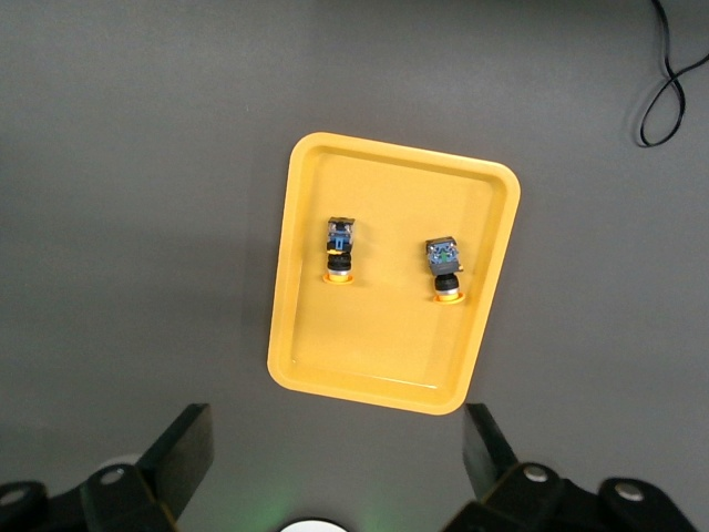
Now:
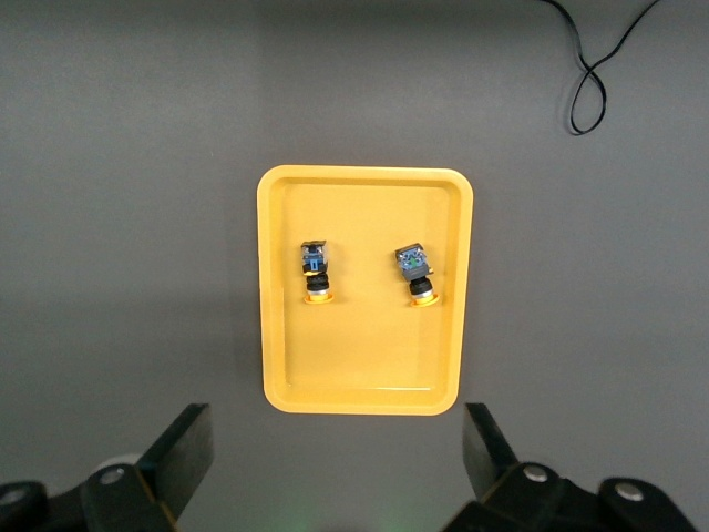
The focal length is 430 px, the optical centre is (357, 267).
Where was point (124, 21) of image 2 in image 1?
out of view
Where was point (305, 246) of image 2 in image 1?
[332, 222]
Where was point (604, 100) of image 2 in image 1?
[681, 113]
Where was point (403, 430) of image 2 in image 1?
[402, 424]
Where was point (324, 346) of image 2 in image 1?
[335, 327]
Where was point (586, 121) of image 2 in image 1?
[657, 133]
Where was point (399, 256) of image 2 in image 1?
[430, 248]
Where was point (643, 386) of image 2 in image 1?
[656, 419]
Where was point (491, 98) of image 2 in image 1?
[558, 92]
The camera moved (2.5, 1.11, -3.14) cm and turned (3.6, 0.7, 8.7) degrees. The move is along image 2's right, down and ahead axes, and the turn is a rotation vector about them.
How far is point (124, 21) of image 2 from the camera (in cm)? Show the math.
Match in image 1: out of view, so can't triangulate
Depth ≈ 50.8 cm
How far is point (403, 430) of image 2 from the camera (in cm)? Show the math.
Match in image 1: (402, 424)
Lens distortion: small
Corrected for the turn = (402, 424) rotated by (-3.6, -0.7, -8.7) degrees = (424, 446)
Disparity in x = 424 - 403 = 21 px
Pixels from centre = 424 - 357 = 67 px
Depth = (focal length · move right - pixels from centre · move ahead) / disparity = (430 · 2.5 - 67 · (-3.14)) / 21 = (1075 - (-210.38)) / 21 = 1285.38 / 21 = 61.2 cm
